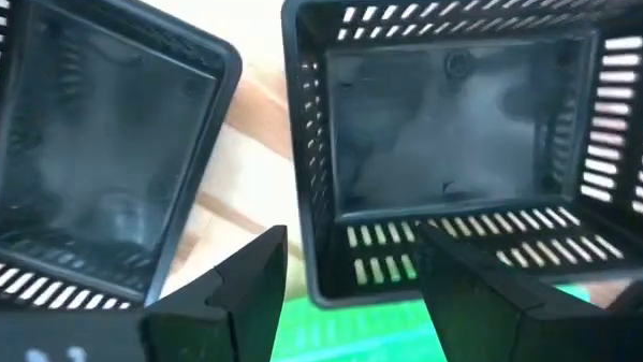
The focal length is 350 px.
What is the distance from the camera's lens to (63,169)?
17.0 centimetres

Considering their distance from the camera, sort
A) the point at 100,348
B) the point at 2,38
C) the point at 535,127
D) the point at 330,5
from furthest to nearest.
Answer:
1. the point at 535,127
2. the point at 2,38
3. the point at 330,5
4. the point at 100,348

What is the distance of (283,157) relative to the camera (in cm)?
17.8

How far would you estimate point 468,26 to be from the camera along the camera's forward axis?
151 mm

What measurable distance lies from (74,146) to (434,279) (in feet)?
0.575

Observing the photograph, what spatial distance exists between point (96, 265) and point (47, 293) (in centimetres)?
2.5

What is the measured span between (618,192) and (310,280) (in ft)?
0.522

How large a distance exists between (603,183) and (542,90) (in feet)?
0.188

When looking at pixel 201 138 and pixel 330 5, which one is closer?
pixel 330 5

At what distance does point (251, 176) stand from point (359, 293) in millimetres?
80

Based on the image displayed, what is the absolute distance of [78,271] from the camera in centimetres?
18.7

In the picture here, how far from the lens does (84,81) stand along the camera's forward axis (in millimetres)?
159

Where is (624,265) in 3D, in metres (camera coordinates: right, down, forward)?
(0.133, 0.037, 0.151)

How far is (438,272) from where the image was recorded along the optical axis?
0.087 m

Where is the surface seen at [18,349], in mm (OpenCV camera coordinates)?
(-31, 17, 35)

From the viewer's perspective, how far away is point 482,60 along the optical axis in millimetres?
171

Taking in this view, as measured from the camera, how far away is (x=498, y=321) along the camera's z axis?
0.064 metres

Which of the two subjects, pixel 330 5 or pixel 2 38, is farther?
pixel 2 38

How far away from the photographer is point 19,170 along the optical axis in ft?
0.554

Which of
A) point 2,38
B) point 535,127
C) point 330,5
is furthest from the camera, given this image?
point 535,127

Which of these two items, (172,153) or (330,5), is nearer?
(330,5)

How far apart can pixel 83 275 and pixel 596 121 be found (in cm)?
28.7

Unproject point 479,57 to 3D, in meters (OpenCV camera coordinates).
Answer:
(0.078, -0.061, 0.171)
